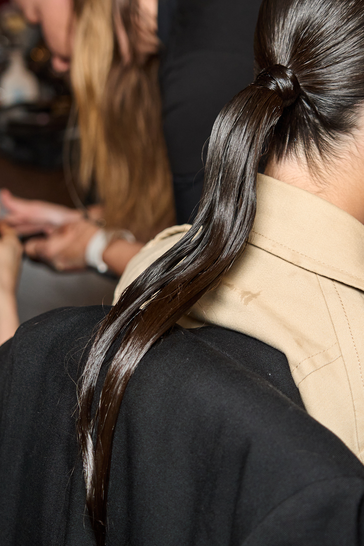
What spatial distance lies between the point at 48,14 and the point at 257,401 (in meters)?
1.03

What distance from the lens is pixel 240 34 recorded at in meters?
1.03

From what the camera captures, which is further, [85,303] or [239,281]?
[85,303]

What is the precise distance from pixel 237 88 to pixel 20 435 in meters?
0.55

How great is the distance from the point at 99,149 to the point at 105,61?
197 mm

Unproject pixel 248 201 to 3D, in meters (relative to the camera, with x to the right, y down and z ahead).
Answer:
(0.06, -0.06, 0.62)

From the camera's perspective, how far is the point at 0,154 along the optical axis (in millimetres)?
2086

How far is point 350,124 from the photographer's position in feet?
2.23

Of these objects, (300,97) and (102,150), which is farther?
(102,150)

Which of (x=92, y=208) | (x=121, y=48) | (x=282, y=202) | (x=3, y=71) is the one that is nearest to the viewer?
(x=282, y=202)

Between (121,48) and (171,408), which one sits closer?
(171,408)

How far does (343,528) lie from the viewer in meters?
0.48

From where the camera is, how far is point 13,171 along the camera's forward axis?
1938 millimetres

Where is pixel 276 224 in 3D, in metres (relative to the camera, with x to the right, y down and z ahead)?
(0.08, -0.04, 0.65)

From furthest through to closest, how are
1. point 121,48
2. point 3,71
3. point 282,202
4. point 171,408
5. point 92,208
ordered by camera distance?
point 3,71
point 92,208
point 121,48
point 282,202
point 171,408

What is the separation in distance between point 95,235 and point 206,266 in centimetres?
81

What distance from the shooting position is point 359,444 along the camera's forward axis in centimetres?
57

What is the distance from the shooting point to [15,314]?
1014mm

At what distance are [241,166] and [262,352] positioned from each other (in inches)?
6.1

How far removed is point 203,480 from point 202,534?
0.04 m

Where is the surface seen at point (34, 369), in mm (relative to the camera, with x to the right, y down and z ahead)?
(-129, 83, 657)

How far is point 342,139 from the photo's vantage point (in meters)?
0.69

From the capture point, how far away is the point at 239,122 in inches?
24.2
